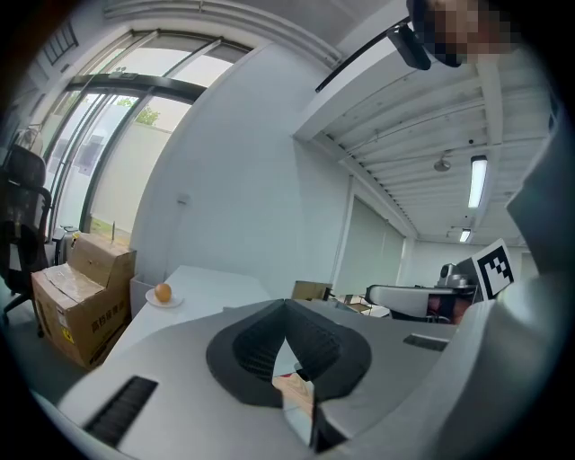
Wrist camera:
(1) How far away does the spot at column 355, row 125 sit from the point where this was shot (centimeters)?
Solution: About 126.8 centimeters.
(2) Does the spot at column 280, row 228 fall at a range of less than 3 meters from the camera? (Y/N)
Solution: Y.
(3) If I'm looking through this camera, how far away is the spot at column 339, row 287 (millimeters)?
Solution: About 2102 millimeters.
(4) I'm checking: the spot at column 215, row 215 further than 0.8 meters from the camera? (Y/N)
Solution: Y.
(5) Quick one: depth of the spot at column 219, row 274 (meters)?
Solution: About 0.937 meters.
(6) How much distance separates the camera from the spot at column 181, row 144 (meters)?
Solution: About 0.922 meters.
